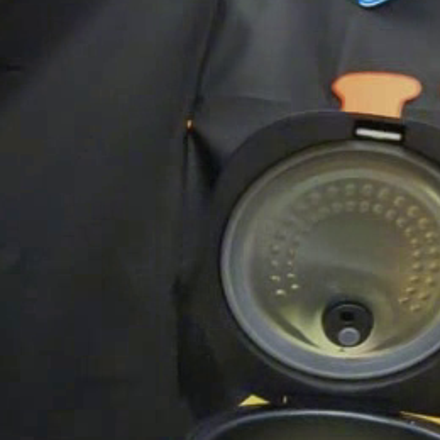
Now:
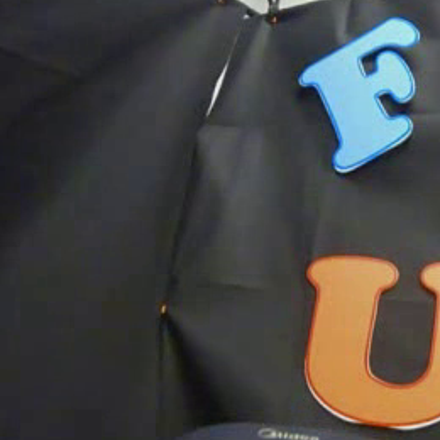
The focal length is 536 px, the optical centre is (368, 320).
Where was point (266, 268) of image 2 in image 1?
[291, 85]
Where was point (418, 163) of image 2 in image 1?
[439, 0]
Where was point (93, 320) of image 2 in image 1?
[121, 139]
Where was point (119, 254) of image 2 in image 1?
[148, 79]
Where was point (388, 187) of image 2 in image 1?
[411, 18]
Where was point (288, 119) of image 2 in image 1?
out of view
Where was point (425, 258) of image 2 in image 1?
out of view
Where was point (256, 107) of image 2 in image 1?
out of view
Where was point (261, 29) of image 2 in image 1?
out of view
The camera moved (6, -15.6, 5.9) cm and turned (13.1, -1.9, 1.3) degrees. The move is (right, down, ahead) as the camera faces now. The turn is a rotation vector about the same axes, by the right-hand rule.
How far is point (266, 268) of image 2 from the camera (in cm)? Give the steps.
Match in image 1: (291, 85)
Lens distortion: too large to triangulate
Estimated depth ≈ 88.5 cm
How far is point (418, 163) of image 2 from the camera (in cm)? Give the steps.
Match in image 1: (439, 0)
Lens distortion: too large to triangulate
Estimated depth ≈ 84.3 cm
